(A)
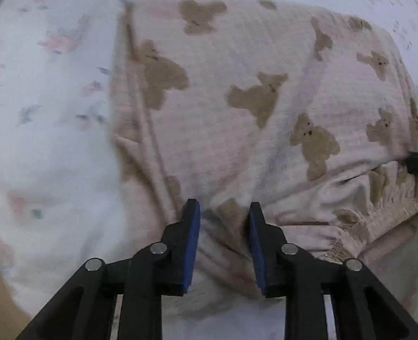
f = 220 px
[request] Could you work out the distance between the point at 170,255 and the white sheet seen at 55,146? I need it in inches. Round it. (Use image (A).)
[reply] 4 in
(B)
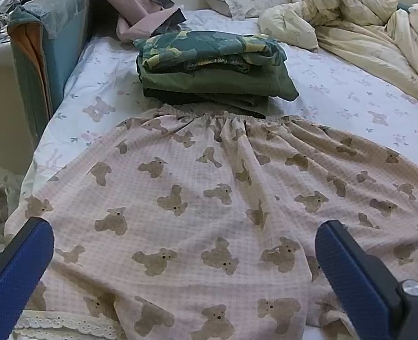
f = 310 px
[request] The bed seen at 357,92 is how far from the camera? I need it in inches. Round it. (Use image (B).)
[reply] 28 in
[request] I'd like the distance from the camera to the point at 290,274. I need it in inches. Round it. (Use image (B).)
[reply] 12 in
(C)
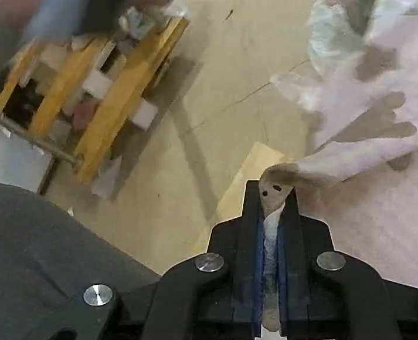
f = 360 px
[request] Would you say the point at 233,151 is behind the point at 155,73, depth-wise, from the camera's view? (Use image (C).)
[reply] no
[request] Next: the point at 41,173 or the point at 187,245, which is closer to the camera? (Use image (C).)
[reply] the point at 187,245
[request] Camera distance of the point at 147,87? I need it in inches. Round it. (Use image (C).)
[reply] 58 in
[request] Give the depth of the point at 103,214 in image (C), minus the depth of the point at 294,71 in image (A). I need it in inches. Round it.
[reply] 49 in
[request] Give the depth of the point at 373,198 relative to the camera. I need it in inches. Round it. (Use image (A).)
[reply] 6 in
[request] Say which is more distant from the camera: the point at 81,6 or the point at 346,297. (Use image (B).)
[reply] the point at 81,6
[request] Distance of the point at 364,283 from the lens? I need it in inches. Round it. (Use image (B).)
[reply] 3 in
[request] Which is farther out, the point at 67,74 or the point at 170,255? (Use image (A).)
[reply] the point at 67,74
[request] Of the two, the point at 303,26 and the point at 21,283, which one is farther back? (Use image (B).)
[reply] the point at 303,26
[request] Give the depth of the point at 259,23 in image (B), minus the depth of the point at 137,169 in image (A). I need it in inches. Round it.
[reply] 40 in
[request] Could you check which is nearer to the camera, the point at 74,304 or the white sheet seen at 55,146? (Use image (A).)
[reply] the point at 74,304
